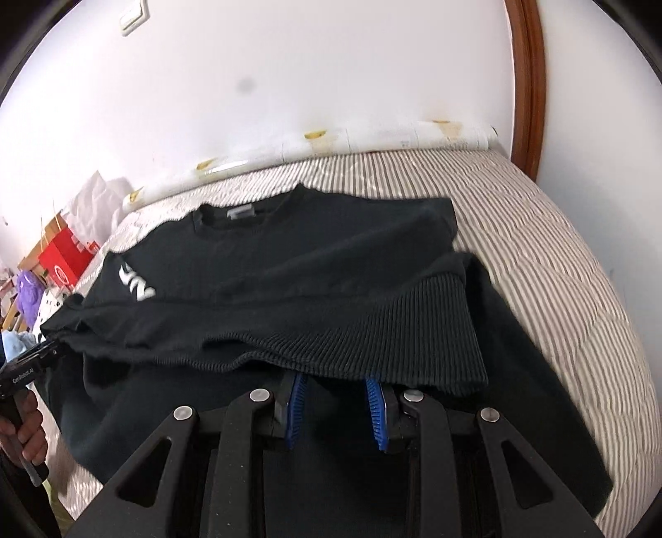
Locate the sweater and estimate the distance from the camera (cm). Don't guess: give 'n/a' if it isn't shown.
x=290, y=269, 20 centimetres

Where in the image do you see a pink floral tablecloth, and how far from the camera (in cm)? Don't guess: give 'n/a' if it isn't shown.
n/a

Which is nearer in depth, point x=528, y=282 or point x=204, y=260?
Point x=528, y=282.

